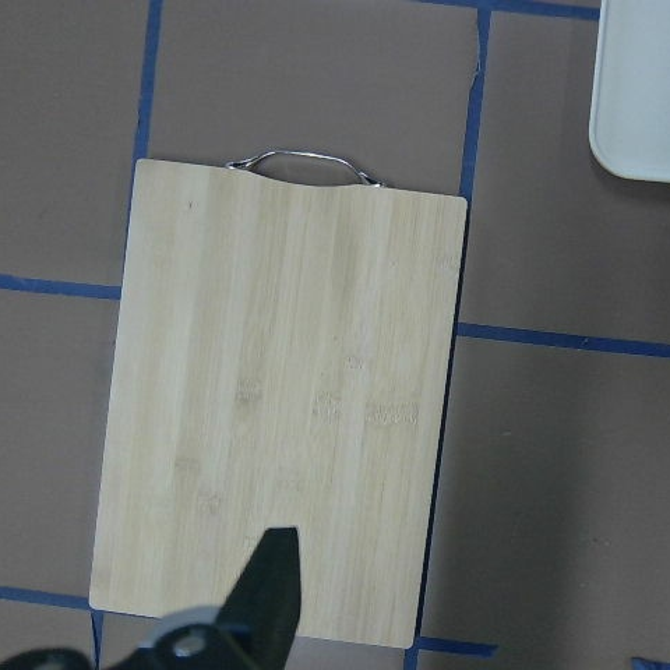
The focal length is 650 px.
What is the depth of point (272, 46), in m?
0.473
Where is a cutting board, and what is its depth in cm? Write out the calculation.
Pixel: (286, 317)
Edge pixels: (112, 383), (438, 423)
Size in the image = sqrt((438 - 112)^2 + (423 - 383)^2) = 328 px
Actual size: about 24.1 cm
Distance from the camera = focal length * actual size / size in the image = 650 * 24.1 / 328 = 47.8 cm
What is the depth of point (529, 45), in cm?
47.0
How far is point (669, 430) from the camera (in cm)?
47.6
